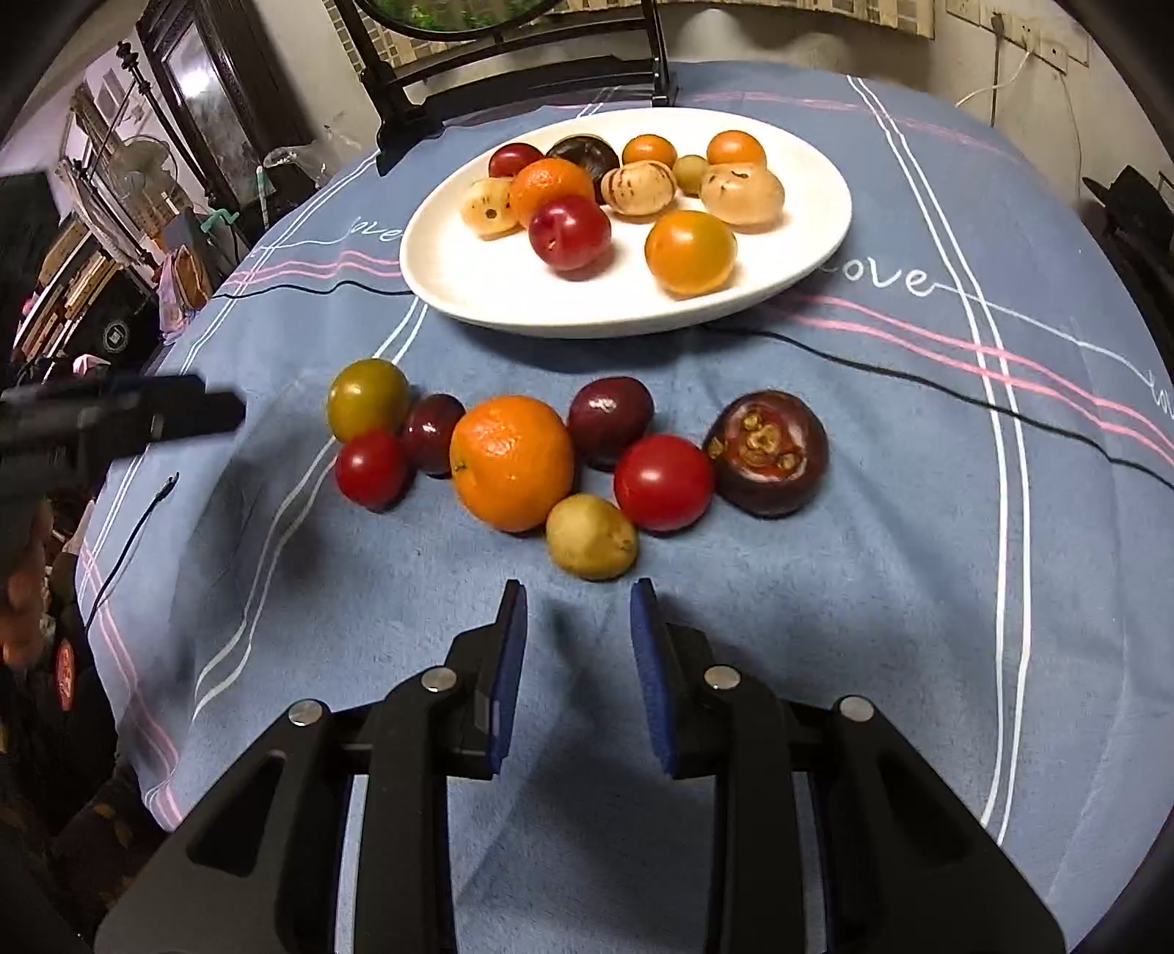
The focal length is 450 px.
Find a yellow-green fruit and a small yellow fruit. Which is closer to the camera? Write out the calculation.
Yellow-green fruit: at (367, 398), depth ≈ 17.4 cm
Small yellow fruit: at (591, 536), depth ≈ 12.9 cm
Comparison: 12.9 < 17.4
Closer: small yellow fruit
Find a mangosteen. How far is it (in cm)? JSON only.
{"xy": [767, 452], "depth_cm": 13.2}
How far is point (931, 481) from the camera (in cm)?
12.7
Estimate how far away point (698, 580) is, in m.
0.135
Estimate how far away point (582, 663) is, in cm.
13.0
